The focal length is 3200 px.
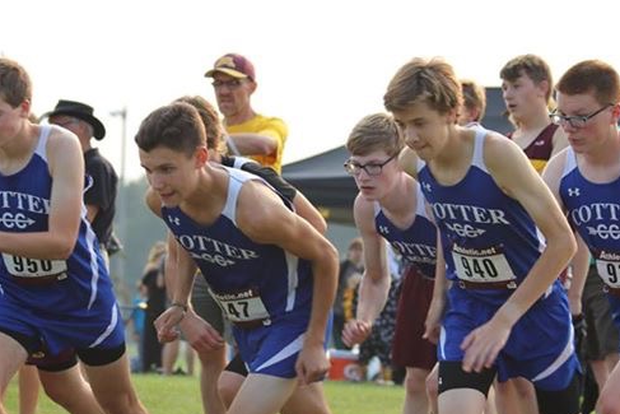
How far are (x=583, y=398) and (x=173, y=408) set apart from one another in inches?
467

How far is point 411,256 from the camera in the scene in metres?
14.8

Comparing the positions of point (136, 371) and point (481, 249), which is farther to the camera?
point (136, 371)

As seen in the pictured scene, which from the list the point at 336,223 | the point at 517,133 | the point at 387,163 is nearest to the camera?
the point at 387,163

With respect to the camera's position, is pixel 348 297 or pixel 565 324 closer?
pixel 565 324

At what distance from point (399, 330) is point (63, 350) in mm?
5104

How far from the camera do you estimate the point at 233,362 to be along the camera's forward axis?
1424cm

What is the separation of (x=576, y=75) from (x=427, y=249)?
2.13 m

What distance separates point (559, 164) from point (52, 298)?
2162 mm

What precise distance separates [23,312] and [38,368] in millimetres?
1809

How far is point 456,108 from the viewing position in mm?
11968

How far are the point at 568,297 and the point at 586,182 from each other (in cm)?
104

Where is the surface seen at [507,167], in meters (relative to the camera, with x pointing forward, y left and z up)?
(11.74, -0.72, 0.14)

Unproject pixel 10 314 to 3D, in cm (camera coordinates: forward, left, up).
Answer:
(1308, 123, -44)

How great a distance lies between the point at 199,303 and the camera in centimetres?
1884

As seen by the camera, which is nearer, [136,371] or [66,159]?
[66,159]

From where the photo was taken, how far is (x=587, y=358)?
21.5 metres

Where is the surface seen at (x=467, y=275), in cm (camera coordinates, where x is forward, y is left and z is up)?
(1238, -61, -27)

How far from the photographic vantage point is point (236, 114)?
743 inches

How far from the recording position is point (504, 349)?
40.1ft

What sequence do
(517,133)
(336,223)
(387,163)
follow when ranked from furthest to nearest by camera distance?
(336,223), (517,133), (387,163)

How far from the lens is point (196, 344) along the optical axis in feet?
43.2

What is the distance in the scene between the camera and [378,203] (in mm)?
14393
